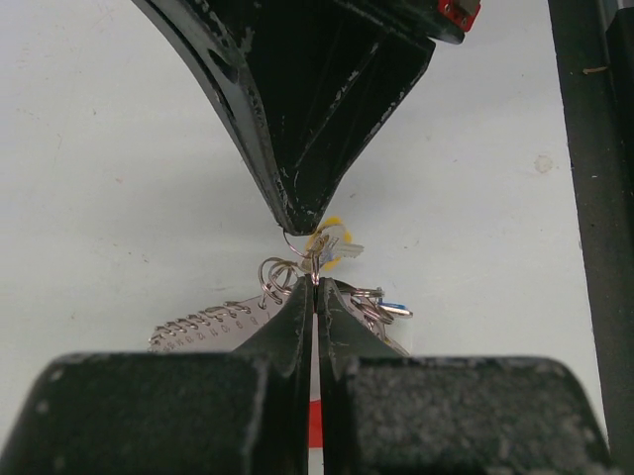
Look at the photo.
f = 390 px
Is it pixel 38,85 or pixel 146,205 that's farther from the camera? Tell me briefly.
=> Of pixel 38,85 and pixel 146,205, the more remote from the camera is pixel 38,85.
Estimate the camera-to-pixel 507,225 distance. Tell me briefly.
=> Pixel 507,225 appears at a camera distance of 0.236 meters.
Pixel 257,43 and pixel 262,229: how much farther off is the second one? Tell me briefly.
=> Pixel 262,229 sits deeper in the scene than pixel 257,43, by 0.175 meters.
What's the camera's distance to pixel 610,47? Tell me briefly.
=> The distance from the camera to pixel 610,47 is 0.266 meters.
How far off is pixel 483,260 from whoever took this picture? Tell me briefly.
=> Pixel 483,260 is at a depth of 0.232 meters.
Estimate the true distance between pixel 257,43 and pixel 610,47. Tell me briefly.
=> A straight line from pixel 257,43 to pixel 610,47 would be 0.290 meters long.
